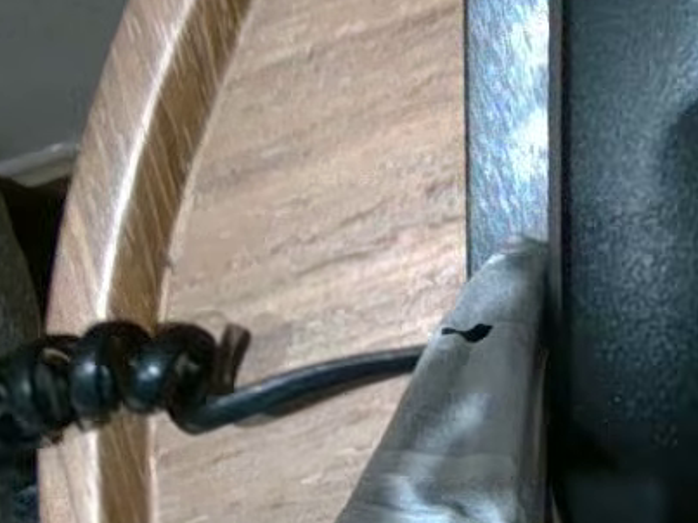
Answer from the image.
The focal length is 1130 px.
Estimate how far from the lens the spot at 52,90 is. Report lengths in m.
0.697 m.
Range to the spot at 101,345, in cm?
21.5 cm.
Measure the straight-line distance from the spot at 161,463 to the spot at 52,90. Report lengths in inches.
20.0 in.
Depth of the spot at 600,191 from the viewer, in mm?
119 mm.
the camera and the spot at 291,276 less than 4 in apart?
No.
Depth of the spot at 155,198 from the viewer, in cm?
22.3 cm.
